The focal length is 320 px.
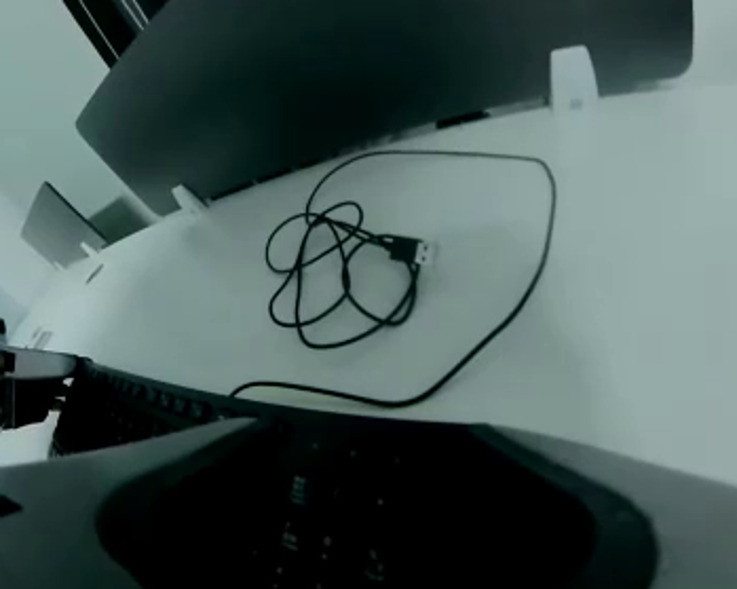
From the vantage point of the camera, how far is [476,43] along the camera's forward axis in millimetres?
216

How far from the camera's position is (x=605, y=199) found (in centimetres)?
17.4

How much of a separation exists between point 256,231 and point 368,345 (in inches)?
8.99

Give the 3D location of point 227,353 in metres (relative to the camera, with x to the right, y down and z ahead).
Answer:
(-0.113, 0.049, 0.243)

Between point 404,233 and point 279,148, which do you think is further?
point 279,148

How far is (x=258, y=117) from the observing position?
13.02 inches

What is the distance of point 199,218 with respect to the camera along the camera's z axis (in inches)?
18.73

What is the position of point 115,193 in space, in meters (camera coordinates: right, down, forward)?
(-0.807, -0.307, 0.820)

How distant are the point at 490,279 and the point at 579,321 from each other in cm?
5.6

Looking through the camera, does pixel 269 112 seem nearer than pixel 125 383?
No

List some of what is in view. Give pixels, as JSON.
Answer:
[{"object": "keyboard", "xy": [347, 581]}]

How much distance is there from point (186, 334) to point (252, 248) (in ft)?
0.367

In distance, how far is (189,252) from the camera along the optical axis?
1.336ft

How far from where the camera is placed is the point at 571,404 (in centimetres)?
12.5

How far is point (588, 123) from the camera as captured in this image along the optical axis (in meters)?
0.218

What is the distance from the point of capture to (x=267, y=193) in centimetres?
40.7

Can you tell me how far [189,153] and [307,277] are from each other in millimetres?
318

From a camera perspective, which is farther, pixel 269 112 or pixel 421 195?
pixel 269 112
